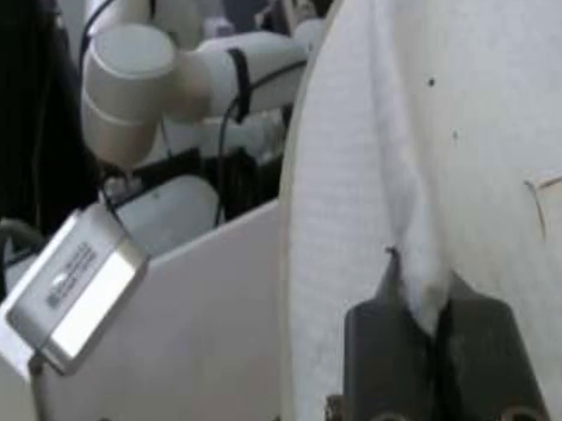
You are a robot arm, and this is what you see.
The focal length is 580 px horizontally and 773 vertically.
Input: So how far away from us is point column 35, row 202 in this picture? (Unit: cm) No need to be exact.
Output: 182
Input: What's the depth of point column 31, row 53 in this frame? (Unit: cm) No need to be exact.
Output: 181
Input: Would point column 230, row 268 be more than 150 cm from the camera in this shot?
Output: No
Input: For this image, determine the depth of point column 156, row 354. (Unit: cm) No need to be exact.
Output: 60
Input: What distance separates point column 14, row 165 from the camera? (Unit: cm) No need to be exact.
Output: 181
Input: i need the depth for point column 246, row 334
(Unit: cm) No need to be exact.
Output: 62
Input: Does point column 189, row 271 lie beyond 31 cm of the camera?
Output: Yes
